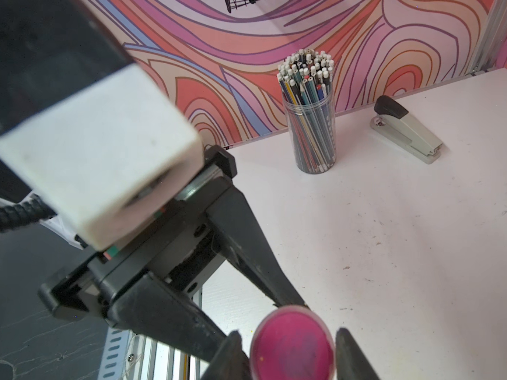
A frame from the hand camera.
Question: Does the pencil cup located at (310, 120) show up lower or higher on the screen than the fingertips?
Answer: higher

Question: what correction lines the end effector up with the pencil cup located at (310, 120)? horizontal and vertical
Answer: right: 1.2in, then up: 0.8in

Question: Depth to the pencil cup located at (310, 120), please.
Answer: about 15.8in

